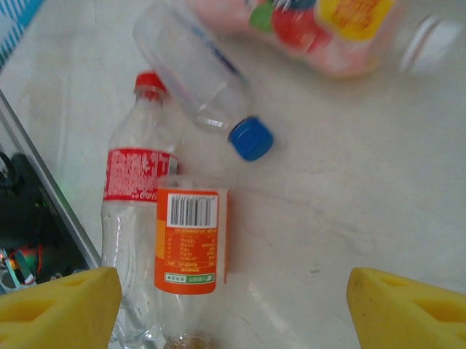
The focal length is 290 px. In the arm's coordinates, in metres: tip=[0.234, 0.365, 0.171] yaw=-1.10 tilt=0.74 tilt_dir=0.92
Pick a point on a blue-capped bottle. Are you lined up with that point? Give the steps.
Blue-capped bottle: pixel (201, 79)
Spot straight below the gripper: (304, 252)
Offset right in the image: about -0.062 m
Offset up in the image: about 0.136 m
Image right, in the arm's axes = (cos(yaw), sin(yaw)) = (cos(-1.10), sin(-1.10)) = (0.454, -0.891)
Image up, in the arm's axes = (-sin(yaw), cos(yaw)) = (0.891, 0.454)
Move = offset right * image right + offset up * image up = -0.062 * (0.454, -0.891) + 0.136 * (0.891, 0.454) = (0.093, 0.117) m
Goal = tip + move = (0.234, 0.365) + (0.093, 0.117) = (0.327, 0.482) m
Distance to move = sqrt(0.093^2 + 0.117^2) = 0.149 m
Lined up (within 0.02 m)? 0.149 >= 0.02, so no
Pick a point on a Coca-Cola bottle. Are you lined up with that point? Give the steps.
Coca-Cola bottle: pixel (143, 145)
Spot straight below the gripper: (304, 252)
Offset right in the image: about -0.127 m
Offset up in the image: about 0.093 m
Image right, in the arm's axes = (cos(yaw), sin(yaw)) = (cos(-1.10), sin(-1.10)) = (0.454, -0.891)
Image up, in the arm's axes = (-sin(yaw), cos(yaw)) = (0.891, 0.454)
Move = offset right * image right + offset up * image up = -0.127 * (0.454, -0.891) + 0.093 * (0.891, 0.454) = (0.025, 0.155) m
Goal = tip + move = (0.234, 0.365) + (0.025, 0.155) = (0.259, 0.520) m
Distance to move = sqrt(0.025^2 + 0.155^2) = 0.157 m
Lined up (within 0.02 m)? 0.157 >= 0.02, so no
